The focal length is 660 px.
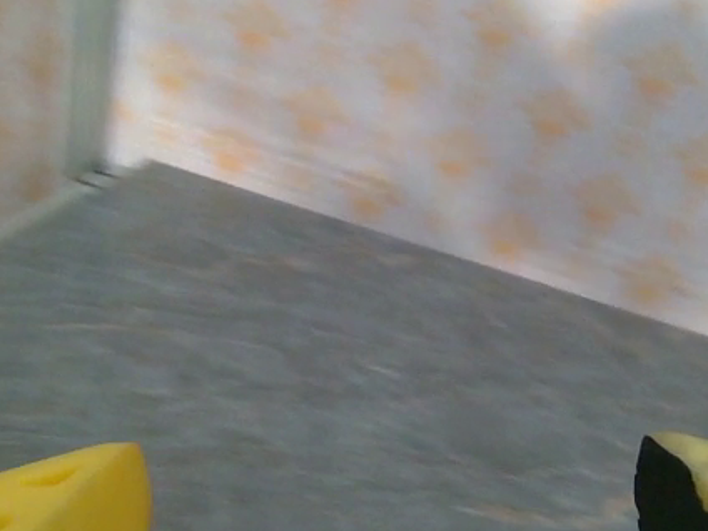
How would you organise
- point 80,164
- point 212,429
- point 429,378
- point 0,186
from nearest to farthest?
point 212,429
point 429,378
point 0,186
point 80,164

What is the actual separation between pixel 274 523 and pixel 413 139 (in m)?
0.383

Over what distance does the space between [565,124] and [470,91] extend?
0.091m

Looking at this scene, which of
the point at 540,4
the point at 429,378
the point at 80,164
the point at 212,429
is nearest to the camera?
the point at 212,429

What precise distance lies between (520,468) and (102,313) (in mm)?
288

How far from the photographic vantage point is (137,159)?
68.2 centimetres

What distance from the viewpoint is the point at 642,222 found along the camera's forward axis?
0.598m

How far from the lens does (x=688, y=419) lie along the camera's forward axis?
19.44 inches

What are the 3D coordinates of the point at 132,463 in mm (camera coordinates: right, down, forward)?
(-30, 27, 91)

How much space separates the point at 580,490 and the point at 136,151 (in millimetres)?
522

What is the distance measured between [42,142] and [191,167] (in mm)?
138

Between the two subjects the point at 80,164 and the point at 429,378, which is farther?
the point at 80,164

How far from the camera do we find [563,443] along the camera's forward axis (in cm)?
43.7

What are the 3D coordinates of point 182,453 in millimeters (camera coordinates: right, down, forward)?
(-91, 100, 360)

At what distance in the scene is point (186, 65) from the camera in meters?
0.630

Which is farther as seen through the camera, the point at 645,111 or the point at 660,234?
the point at 660,234

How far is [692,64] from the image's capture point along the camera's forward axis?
1.746 ft

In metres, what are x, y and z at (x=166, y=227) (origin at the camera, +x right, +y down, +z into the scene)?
(-0.158, -0.032, 0.563)

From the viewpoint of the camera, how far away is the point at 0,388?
37.0cm

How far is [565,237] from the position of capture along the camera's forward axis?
2.032ft

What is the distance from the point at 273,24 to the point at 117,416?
381 mm

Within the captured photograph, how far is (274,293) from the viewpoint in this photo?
516 mm

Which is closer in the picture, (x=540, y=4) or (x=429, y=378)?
(x=429, y=378)
